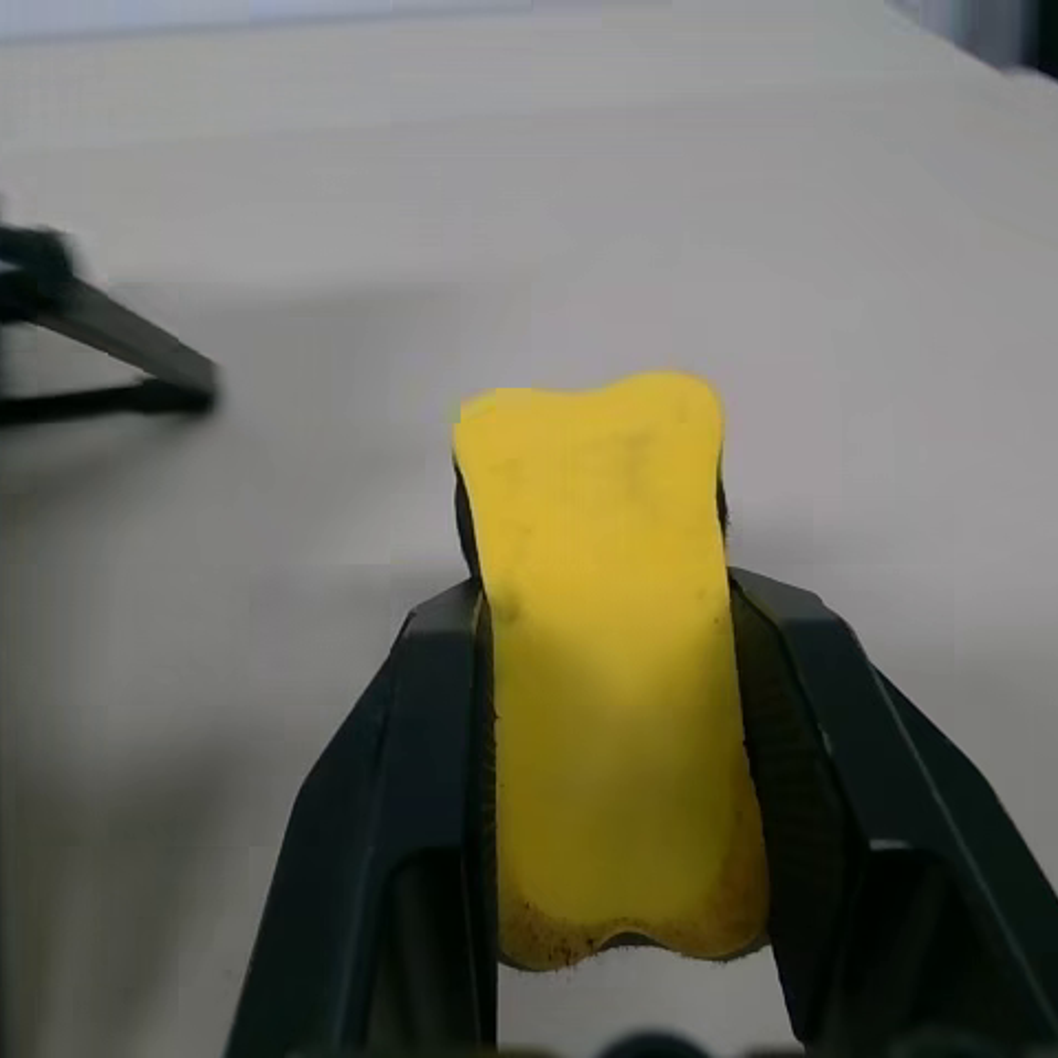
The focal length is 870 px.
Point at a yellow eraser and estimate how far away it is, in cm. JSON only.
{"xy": [627, 794], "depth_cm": 8.4}
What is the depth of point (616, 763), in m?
0.085
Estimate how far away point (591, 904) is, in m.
0.082
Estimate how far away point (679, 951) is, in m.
0.080
